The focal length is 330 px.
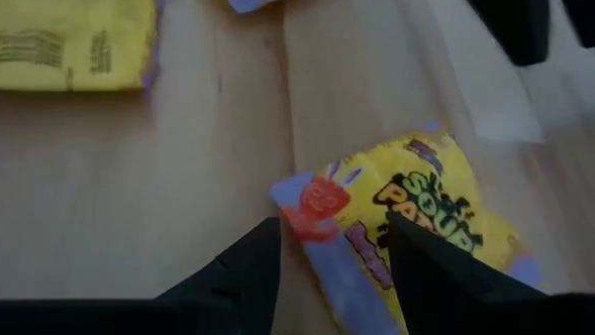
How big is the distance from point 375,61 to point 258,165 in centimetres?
8.8

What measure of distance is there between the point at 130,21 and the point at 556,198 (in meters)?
0.205

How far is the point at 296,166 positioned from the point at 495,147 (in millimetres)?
102

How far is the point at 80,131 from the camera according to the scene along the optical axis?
0.398 feet

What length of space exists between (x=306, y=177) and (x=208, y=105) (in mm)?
54

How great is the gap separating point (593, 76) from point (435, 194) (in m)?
0.170

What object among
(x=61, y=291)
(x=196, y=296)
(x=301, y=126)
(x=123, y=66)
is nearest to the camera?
(x=196, y=296)

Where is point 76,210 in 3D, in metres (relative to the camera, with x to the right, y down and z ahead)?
(-0.074, 0.014, 0.108)

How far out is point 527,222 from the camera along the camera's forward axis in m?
0.144

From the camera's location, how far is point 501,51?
19.7cm

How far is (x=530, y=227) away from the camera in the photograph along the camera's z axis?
0.143m

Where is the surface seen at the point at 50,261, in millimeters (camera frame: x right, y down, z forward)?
(-77, 29, 100)

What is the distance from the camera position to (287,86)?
151 mm

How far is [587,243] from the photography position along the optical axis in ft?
0.476

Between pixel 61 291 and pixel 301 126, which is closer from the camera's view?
pixel 61 291

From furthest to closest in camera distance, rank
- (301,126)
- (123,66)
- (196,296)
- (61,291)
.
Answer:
(301,126) > (123,66) > (61,291) > (196,296)

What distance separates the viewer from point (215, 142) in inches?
5.14

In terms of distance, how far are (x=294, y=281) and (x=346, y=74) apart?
4.01 inches

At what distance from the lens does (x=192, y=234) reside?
0.369 ft

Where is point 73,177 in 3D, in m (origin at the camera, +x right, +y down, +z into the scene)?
(-0.078, 0.003, 0.113)

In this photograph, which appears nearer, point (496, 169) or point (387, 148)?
point (387, 148)

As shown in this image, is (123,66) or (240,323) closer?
(240,323)

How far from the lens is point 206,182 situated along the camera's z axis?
12.2 centimetres
